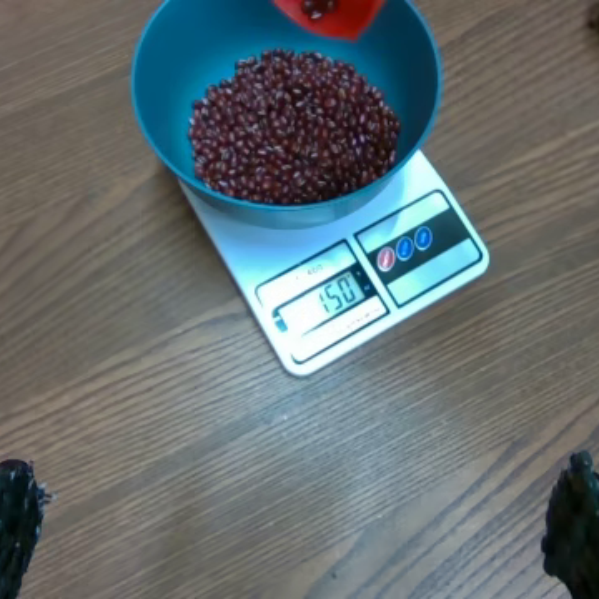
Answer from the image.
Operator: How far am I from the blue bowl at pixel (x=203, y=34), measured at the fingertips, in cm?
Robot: 31.8 centimetres
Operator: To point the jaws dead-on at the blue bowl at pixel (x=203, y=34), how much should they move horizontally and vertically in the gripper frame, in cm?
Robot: 6.2 centimetres to the left, then 7.4 centimetres up
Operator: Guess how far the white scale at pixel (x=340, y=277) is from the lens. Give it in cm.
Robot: 34.4 centimetres
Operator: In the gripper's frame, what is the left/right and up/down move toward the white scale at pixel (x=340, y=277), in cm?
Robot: 2.3 centimetres to the right, then 6.5 centimetres down
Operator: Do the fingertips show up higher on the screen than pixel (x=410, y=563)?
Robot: yes
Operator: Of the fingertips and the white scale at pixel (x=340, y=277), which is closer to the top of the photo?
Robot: the white scale at pixel (x=340, y=277)
